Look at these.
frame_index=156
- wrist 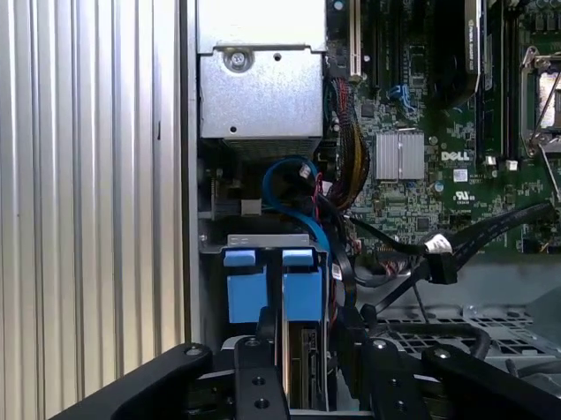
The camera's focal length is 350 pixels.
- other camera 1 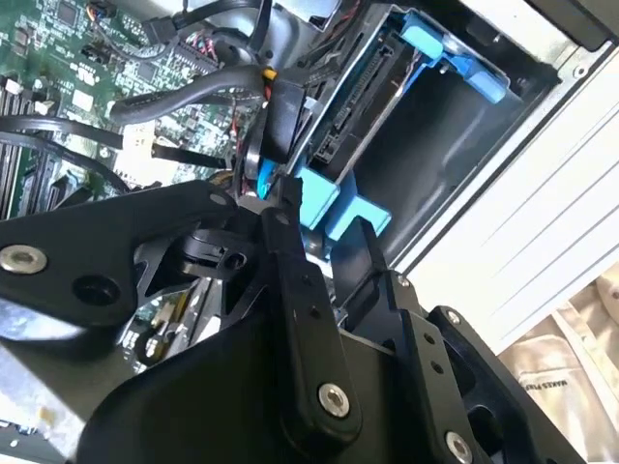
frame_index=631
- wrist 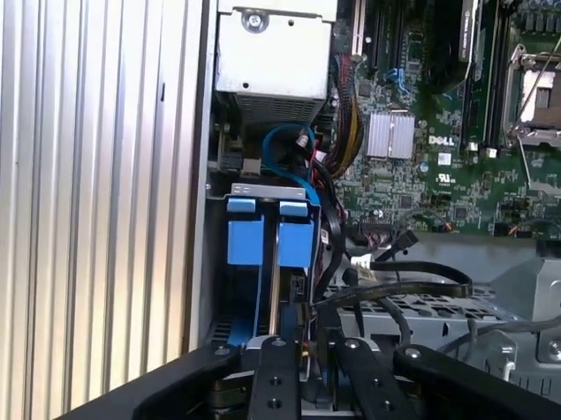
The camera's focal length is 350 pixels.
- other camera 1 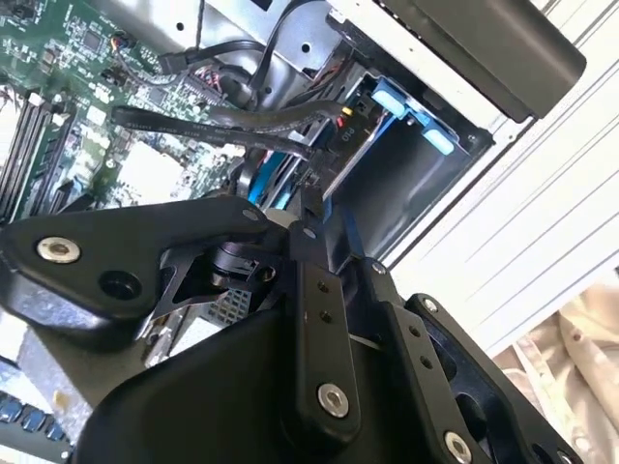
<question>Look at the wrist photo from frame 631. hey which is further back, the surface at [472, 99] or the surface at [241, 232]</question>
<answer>surface at [472, 99]</answer>
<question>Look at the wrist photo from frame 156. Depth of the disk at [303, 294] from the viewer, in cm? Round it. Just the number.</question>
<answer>19</answer>
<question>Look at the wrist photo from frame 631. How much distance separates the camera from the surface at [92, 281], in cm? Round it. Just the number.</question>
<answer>36</answer>
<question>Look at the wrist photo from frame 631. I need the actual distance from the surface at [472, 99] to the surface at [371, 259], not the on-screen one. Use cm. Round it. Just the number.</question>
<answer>18</answer>
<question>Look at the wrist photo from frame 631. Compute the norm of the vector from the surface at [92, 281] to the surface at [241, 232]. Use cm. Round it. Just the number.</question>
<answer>24</answer>
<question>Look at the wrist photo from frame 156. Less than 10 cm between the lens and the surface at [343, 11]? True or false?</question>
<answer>False</answer>
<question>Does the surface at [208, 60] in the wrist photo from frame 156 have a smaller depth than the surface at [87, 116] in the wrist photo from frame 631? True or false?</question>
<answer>True</answer>
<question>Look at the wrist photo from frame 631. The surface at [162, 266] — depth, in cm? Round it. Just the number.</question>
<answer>36</answer>
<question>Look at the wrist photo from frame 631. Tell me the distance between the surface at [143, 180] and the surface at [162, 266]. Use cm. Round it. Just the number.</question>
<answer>9</answer>
